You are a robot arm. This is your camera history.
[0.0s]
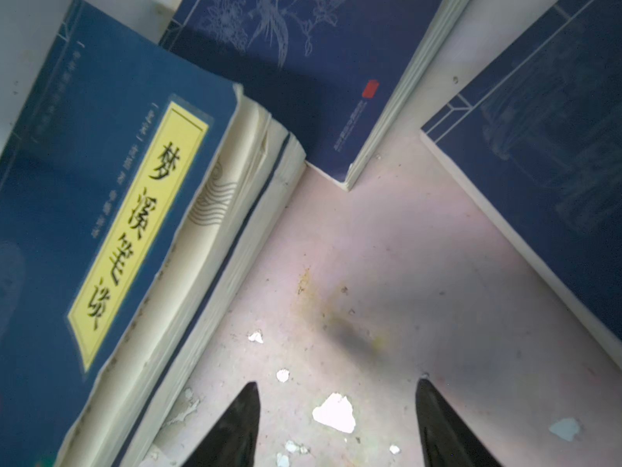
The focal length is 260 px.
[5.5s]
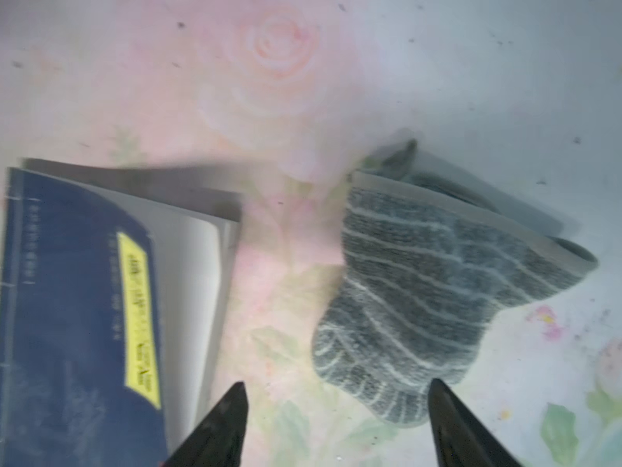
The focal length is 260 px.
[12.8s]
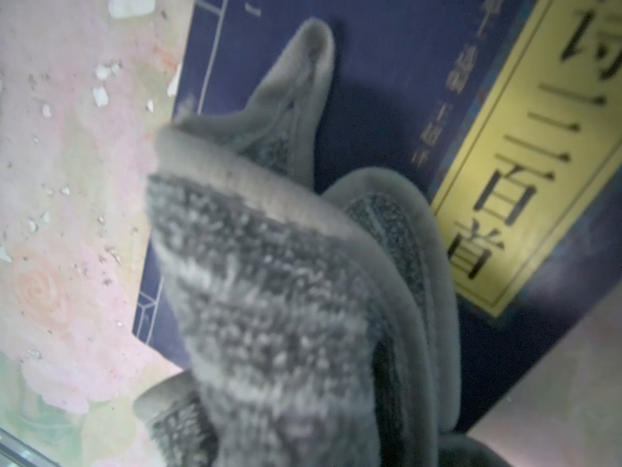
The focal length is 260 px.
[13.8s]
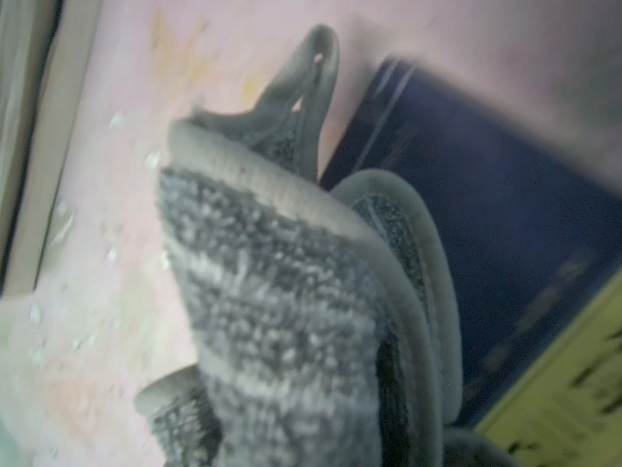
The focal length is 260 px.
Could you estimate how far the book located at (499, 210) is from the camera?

8.1 centimeters

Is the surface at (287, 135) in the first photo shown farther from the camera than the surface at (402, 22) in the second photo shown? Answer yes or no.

no

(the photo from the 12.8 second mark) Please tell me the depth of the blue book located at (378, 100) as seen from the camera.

7.7 centimeters

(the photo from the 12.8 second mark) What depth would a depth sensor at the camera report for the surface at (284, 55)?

7.6 centimeters

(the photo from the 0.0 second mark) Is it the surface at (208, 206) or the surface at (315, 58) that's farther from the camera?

the surface at (315, 58)

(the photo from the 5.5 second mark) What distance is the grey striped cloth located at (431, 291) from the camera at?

12.1 centimeters

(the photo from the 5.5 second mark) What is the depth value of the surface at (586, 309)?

16.8 centimeters

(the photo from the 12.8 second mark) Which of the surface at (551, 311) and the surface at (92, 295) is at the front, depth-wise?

the surface at (551, 311)

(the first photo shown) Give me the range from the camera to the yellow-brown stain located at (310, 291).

13.5 centimeters

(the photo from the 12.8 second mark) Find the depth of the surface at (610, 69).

5.9 centimeters

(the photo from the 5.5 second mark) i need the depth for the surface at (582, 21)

15.0 centimeters

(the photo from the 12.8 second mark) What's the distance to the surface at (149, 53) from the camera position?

10.1 centimeters

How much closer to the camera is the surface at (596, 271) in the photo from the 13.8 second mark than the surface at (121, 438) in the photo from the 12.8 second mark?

7.3 centimeters

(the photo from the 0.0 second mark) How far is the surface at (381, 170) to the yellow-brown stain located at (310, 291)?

6.8 centimeters

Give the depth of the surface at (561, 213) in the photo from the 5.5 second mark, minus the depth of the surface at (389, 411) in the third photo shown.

10.1 centimeters

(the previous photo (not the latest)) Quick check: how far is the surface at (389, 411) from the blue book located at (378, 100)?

7.8 centimeters

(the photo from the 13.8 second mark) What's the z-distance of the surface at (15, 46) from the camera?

9.9 centimeters

